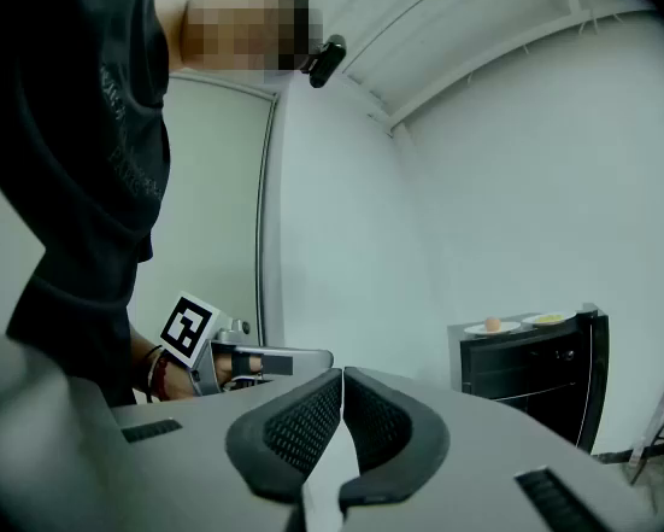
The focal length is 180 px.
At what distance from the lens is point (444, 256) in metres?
1.062

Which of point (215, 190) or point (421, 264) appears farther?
point (421, 264)

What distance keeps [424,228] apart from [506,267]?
1.952ft

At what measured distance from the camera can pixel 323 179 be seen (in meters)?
0.814

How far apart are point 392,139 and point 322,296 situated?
1646mm

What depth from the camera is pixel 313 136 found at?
875mm

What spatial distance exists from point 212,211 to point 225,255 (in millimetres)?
190

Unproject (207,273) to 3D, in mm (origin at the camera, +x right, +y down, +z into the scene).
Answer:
(-438, 19, 581)

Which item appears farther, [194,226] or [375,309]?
[375,309]

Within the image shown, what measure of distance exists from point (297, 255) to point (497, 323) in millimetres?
633

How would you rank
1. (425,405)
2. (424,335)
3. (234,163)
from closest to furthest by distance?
(425,405) → (234,163) → (424,335)

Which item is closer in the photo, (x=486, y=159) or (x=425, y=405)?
(x=425, y=405)

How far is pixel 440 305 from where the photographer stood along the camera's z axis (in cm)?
103.5

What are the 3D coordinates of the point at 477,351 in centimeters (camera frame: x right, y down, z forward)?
(34.8, 20.1, 32.7)

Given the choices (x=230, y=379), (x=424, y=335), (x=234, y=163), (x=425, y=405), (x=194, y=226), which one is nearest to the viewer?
(x=425, y=405)

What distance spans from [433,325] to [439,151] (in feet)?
4.169

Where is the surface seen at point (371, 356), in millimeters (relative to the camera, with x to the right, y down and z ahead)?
(158, 366, 669)

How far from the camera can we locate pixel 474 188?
92.6 cm

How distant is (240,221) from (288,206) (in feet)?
0.708

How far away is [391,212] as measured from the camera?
1.051m

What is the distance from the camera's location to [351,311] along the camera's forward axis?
0.682 meters

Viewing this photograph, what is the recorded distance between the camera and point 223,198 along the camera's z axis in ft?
2.249

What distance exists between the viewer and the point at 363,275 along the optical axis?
77.3cm
